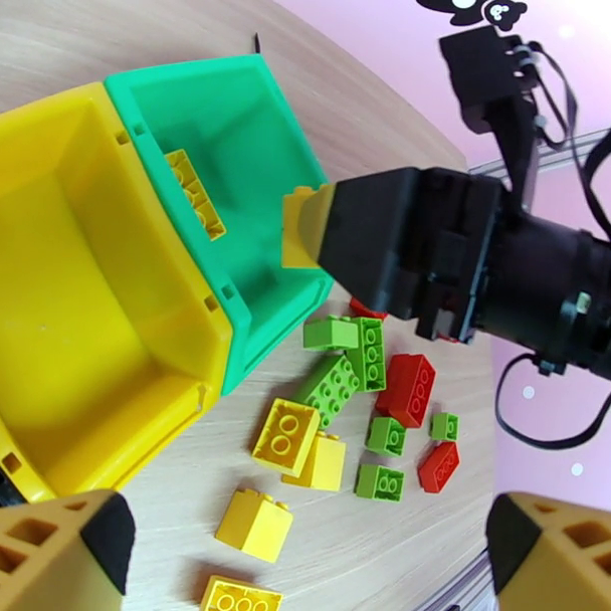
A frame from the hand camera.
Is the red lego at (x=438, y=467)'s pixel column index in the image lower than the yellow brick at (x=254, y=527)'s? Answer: no
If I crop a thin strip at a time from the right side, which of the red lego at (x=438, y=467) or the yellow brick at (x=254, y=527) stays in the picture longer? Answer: the yellow brick
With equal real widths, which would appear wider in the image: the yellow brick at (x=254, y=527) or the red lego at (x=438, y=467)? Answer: the yellow brick
